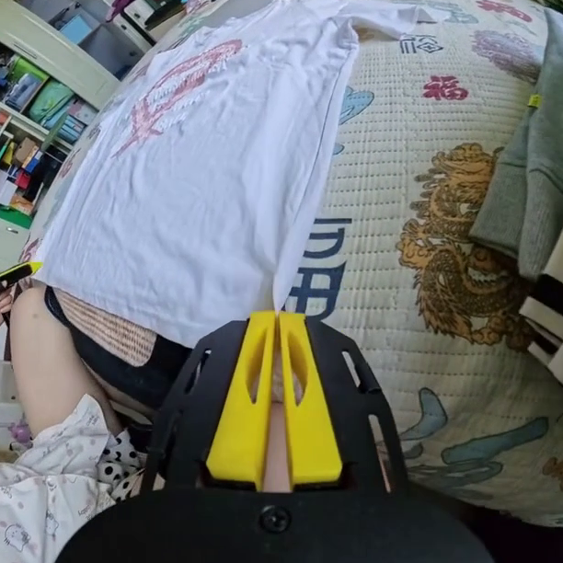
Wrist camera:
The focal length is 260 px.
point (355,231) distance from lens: 22.3 centimeters.
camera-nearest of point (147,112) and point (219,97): Point (219,97).
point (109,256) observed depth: 35.2 centimeters.
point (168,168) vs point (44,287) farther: Point (44,287).
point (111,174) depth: 44.0 centimeters.
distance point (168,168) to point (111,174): 20.7 centimeters.
